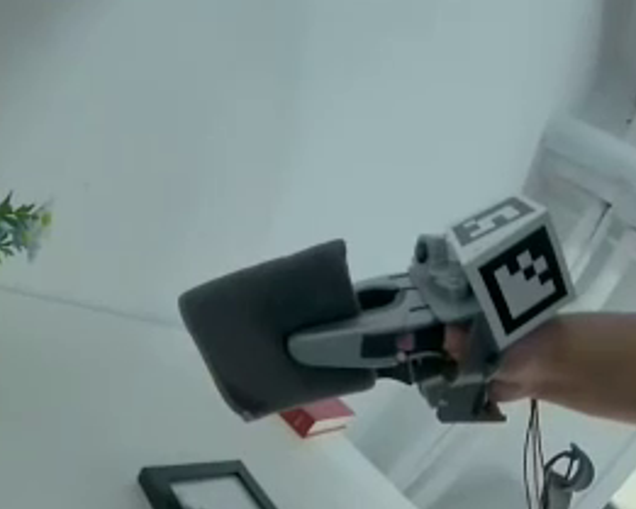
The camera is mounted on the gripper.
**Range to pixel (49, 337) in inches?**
12.6

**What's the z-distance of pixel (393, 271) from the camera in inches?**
41.6

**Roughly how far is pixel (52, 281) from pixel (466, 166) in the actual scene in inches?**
42.2

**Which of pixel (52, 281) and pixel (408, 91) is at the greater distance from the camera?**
pixel (408, 91)

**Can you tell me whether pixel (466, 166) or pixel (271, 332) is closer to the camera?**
pixel (271, 332)

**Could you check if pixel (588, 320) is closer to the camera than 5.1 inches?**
no

